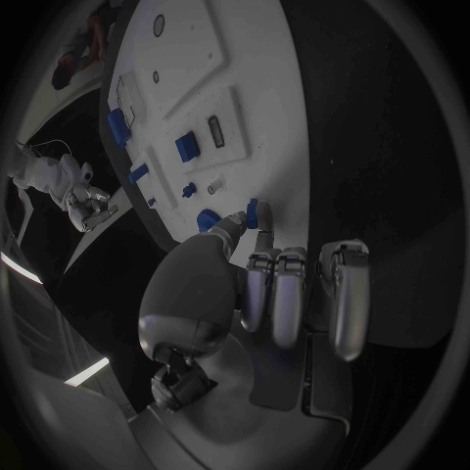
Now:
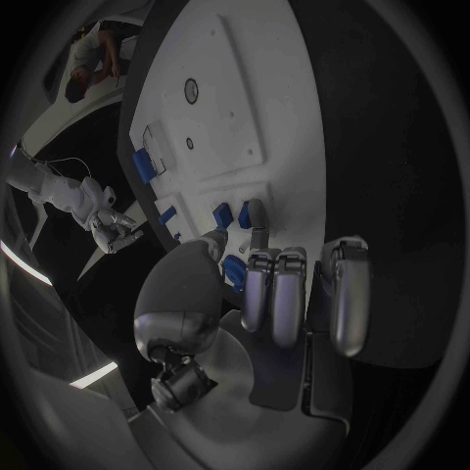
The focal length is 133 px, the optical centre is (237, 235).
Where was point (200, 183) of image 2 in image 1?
[167, 123]
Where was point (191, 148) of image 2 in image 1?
[157, 81]
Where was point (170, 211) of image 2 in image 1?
[142, 170]
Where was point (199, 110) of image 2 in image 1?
[164, 38]
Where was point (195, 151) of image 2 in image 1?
[160, 84]
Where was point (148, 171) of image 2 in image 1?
[121, 130]
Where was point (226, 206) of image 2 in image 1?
[191, 133]
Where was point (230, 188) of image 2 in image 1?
[194, 110]
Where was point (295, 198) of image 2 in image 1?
[266, 98]
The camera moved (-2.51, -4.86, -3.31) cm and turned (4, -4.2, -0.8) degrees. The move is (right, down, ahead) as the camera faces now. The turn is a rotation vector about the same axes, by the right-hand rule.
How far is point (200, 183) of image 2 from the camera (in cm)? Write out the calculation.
Match in image 1: (167, 123)
Lens distortion: too large to triangulate
Estimated depth: about 18.4 cm
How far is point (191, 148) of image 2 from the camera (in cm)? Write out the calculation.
Match in image 1: (157, 81)
Lens distortion: too large to triangulate
Estimated depth: about 14.4 cm
